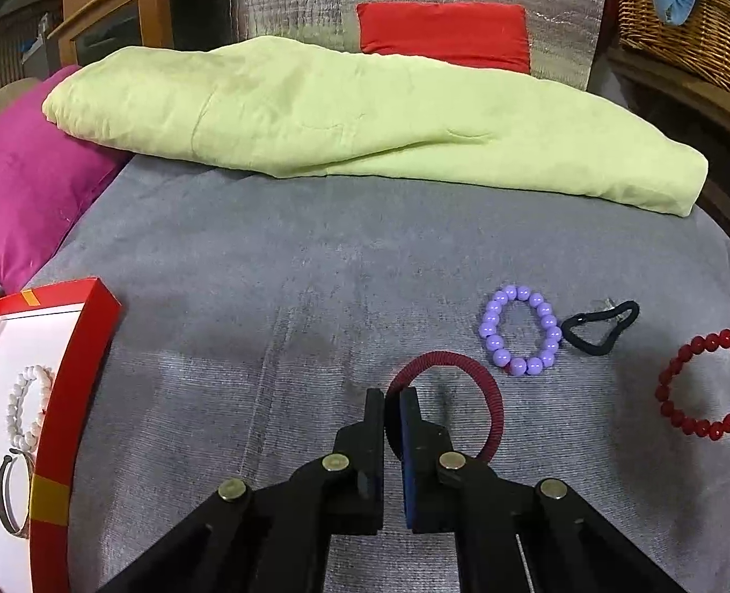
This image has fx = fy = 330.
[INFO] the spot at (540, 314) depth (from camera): 17.6 cm
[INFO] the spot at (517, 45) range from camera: 54.5 cm
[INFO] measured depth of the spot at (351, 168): 30.1 cm
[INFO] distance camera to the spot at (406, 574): 9.5 cm
